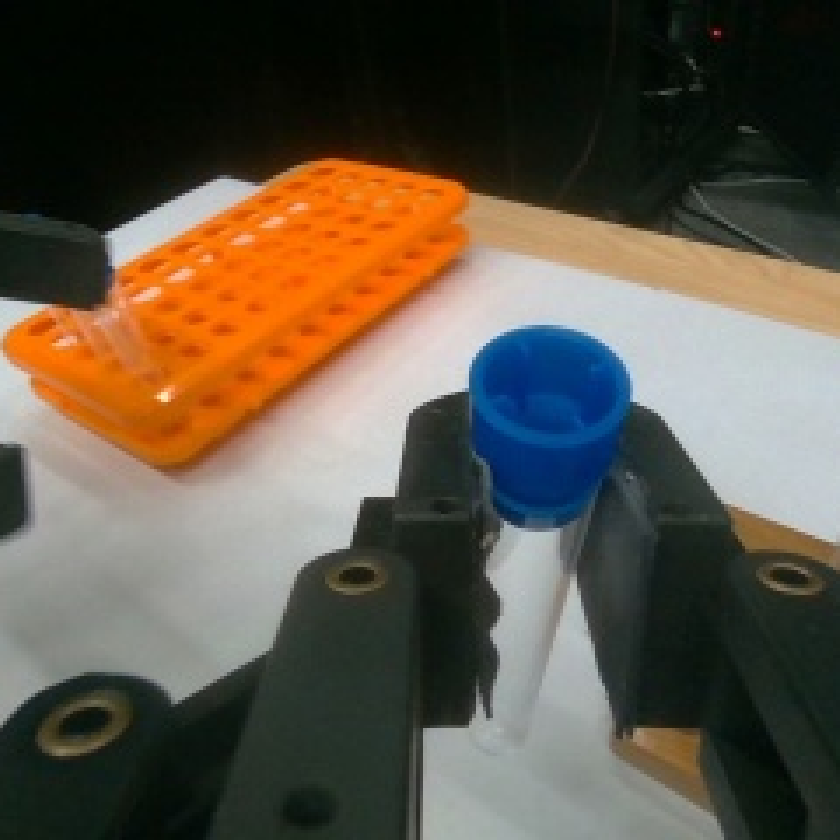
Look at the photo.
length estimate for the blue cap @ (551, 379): 2 centimetres
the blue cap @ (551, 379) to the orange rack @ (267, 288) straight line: 32 centimetres
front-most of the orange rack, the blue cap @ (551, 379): The blue cap
